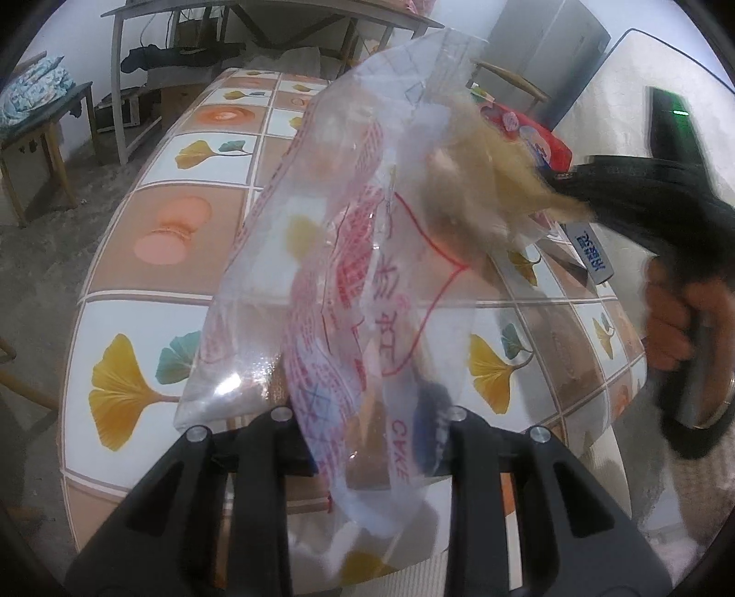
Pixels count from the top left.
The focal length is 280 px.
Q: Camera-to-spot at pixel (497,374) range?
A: It's roughly 162 millimetres from the lens.
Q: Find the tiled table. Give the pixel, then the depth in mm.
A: (152,220), 138 millimetres
